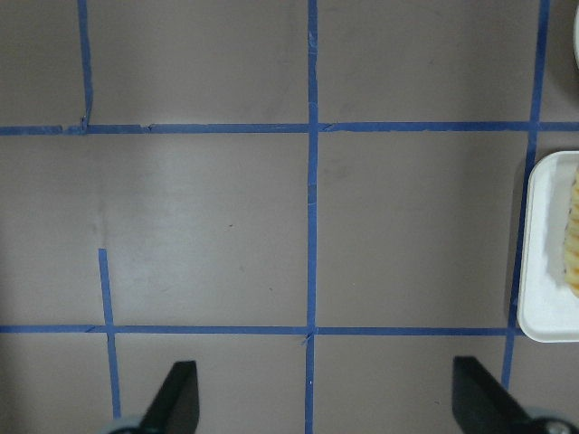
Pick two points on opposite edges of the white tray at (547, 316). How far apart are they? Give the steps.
Physical size ~ 21.9 cm
Edges: (548, 156), (548, 341)
Size in pixels = 341 - 156 = 185 px
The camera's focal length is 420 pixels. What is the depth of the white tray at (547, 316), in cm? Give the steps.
Depth = focal length * physical size / size in pixels = 420 * 21.9 / 185 = 49.7 cm
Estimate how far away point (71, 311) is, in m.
0.507
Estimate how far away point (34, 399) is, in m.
0.533
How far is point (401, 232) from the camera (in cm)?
47.9
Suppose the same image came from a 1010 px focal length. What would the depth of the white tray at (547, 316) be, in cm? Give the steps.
Depth = focal length * physical size / size in pixels = 1010 * 21.9 / 185 = 119.6 cm
